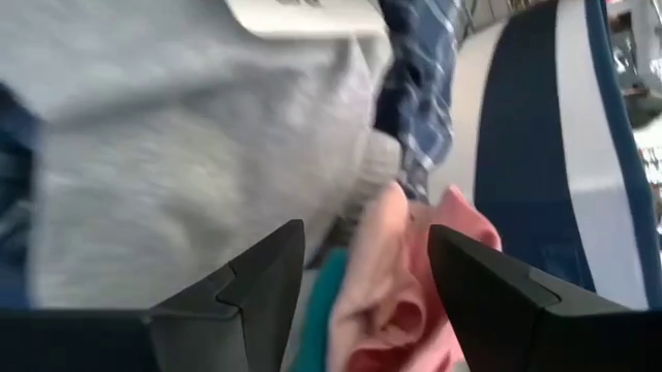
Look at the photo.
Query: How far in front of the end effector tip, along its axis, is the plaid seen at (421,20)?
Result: 89 mm
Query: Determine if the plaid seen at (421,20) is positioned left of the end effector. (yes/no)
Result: no
